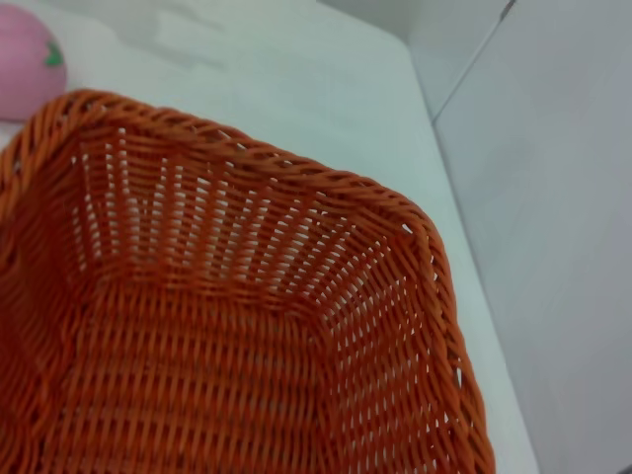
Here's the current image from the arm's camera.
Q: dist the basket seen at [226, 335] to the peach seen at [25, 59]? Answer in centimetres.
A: 18 cm
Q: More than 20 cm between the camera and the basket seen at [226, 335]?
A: yep
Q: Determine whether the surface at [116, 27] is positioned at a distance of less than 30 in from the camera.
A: yep
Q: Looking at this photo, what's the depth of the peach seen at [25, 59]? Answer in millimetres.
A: 314 mm
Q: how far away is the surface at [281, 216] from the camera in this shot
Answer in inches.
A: 12 in
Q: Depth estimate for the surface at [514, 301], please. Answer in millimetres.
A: 426 mm
